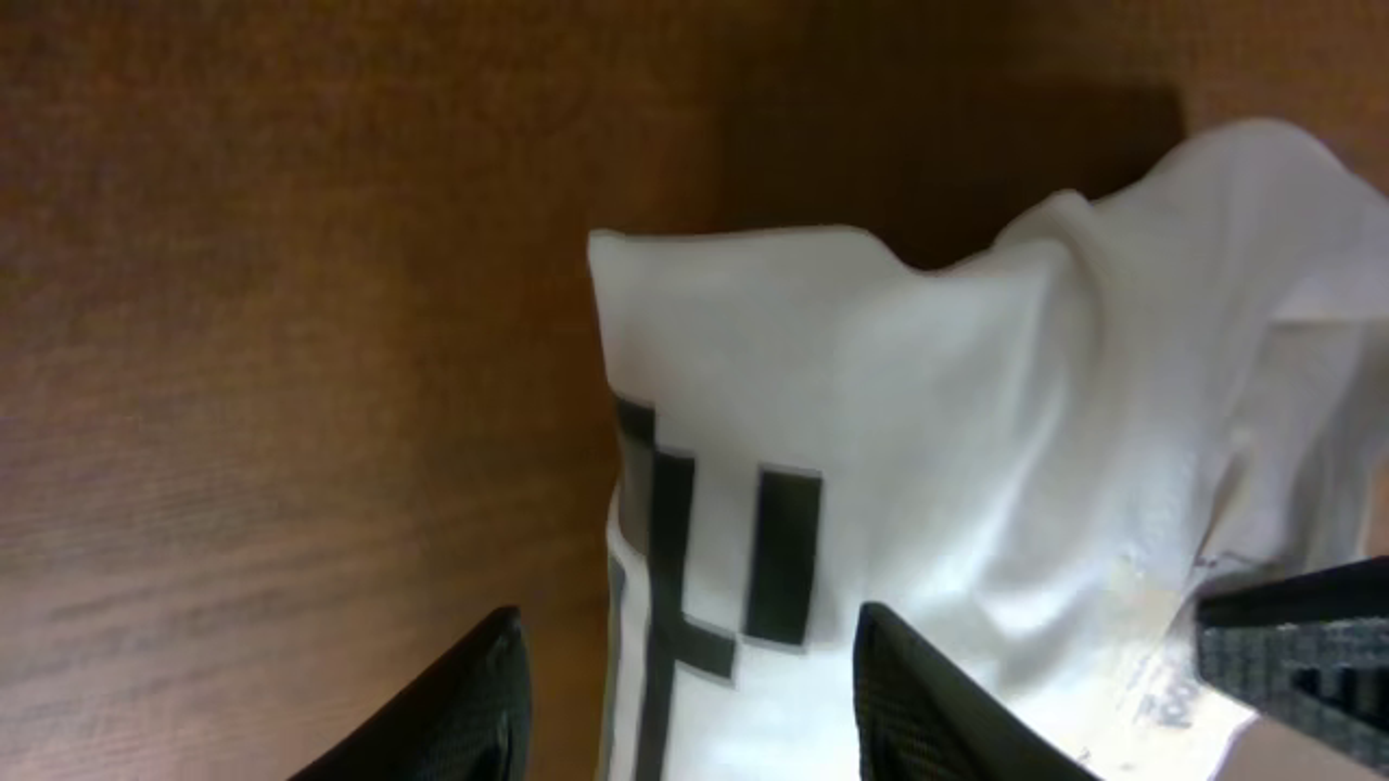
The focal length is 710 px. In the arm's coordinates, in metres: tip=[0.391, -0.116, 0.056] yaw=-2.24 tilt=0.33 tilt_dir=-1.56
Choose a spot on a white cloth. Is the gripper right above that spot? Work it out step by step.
White cloth: at (1081, 411)
Spot straight below the gripper: (650, 552)
Offset right in the image ≈ 0.080 m
Offset up in the image ≈ 0.021 m
Image right, in the arm's axes = (cos(yaw), sin(yaw)) = (cos(-2.24), sin(-2.24)) = (-0.620, -0.784)
Image up, in the arm's axes = (-sin(yaw), cos(yaw)) = (0.784, -0.620)
Move = offset right × image right + offset up × image up = 0.080 × (-0.620, -0.784) + 0.021 × (0.784, -0.620) = (-0.033, -0.076) m
Goal = tip + move = (0.391, -0.116) + (-0.033, -0.076) = (0.358, -0.192) m
Distance to move = √((-0.033)² + (-0.076)²) = 0.083 m
Lined up (within 0.02 m)? 0.083 ≥ 0.02, so no
